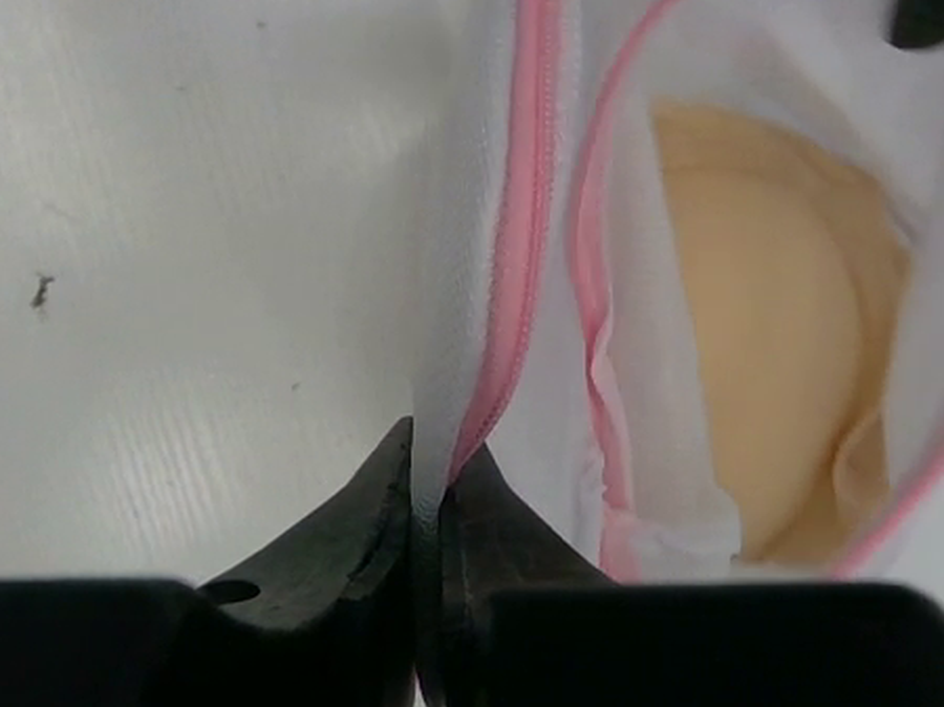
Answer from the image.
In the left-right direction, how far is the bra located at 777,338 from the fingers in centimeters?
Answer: 12.4 right
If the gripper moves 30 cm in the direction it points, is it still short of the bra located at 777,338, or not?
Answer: No.
